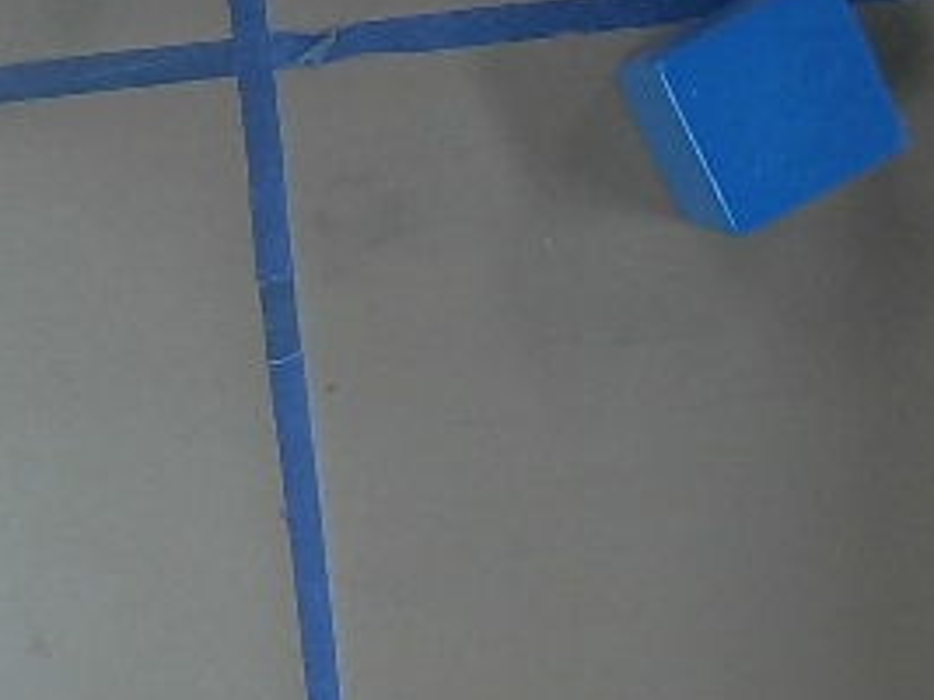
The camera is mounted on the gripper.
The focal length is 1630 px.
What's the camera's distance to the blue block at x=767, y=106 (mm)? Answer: 402 millimetres
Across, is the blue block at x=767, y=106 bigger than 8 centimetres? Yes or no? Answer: No
